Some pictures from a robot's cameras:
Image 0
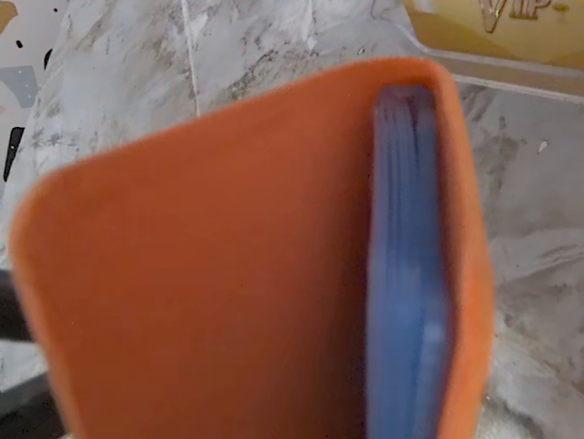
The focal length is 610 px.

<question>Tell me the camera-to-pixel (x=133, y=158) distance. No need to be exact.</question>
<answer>approximately 0.09m</answer>
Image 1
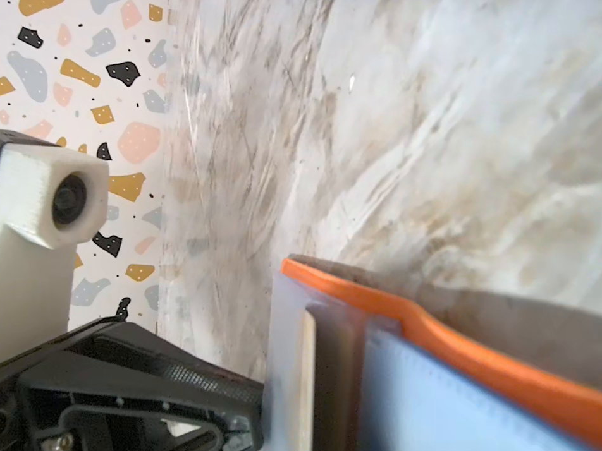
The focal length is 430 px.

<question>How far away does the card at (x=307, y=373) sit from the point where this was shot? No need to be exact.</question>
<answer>approximately 0.10m</answer>
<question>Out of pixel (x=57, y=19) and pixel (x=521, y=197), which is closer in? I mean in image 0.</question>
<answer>pixel (x=521, y=197)</answer>
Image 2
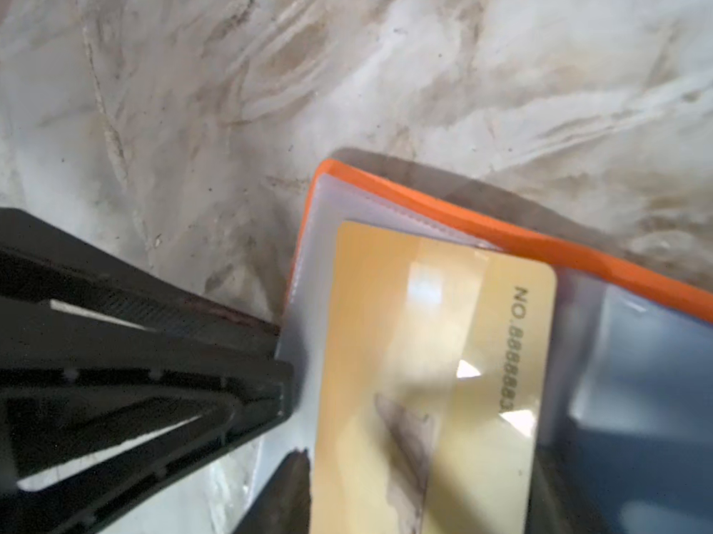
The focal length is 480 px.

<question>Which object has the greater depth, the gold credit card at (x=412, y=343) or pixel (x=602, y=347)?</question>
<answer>the gold credit card at (x=412, y=343)</answer>
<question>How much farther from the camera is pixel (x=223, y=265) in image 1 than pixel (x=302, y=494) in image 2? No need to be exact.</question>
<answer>0.15m</answer>
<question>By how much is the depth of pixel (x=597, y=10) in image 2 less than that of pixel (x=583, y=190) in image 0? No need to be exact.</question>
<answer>0.08m</answer>
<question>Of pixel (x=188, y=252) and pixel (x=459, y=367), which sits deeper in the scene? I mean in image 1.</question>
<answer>pixel (x=188, y=252)</answer>
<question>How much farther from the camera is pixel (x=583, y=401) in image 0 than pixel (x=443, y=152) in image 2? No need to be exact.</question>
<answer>0.04m</answer>
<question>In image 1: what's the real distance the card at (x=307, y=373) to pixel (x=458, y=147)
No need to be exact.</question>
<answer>approximately 0.06m</answer>
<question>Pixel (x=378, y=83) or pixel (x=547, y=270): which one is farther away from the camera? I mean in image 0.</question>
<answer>pixel (x=547, y=270)</answer>
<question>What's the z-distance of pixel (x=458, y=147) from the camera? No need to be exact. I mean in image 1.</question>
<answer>approximately 0.08m</answer>
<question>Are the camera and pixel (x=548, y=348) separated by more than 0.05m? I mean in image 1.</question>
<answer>yes</answer>
